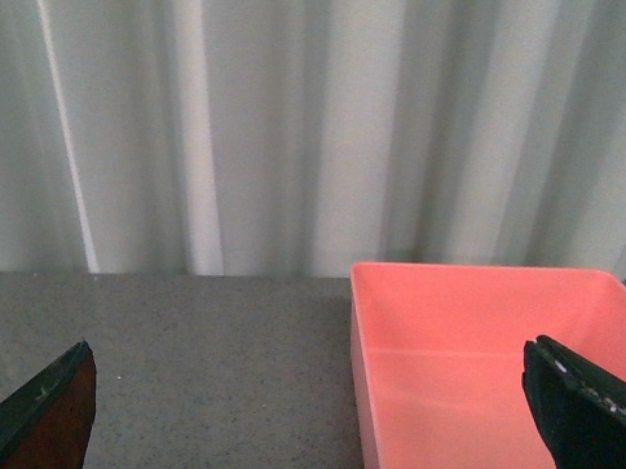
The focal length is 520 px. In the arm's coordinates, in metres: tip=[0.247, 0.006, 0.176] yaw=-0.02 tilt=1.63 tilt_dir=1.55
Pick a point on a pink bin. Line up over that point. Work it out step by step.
Pink bin: at (458, 463)
Where the gripper would land: below the image
Offset right in the image ≈ 0.153 m
Offset up in the image ≈ 0.214 m
Image right, in the arm's axes = (cos(yaw), sin(yaw)) = (cos(-0.02), sin(-0.02)) = (1.000, -0.020)
Image up, in the arm's axes = (-sin(yaw), cos(yaw)) = (0.020, 1.000)
Move = offset right × image right + offset up × image up = 0.153 × (1.000, -0.020) + 0.214 × (0.020, 1.000) = (0.157, 0.211) m
Target = tip + move = (0.247, 0.006) + (0.157, 0.211) = (0.404, 0.217) m
Distance to move = √(0.157² + 0.211²) = 0.263 m
Lined up already (within 0.02 m)? 0.263 ≥ 0.02, so no
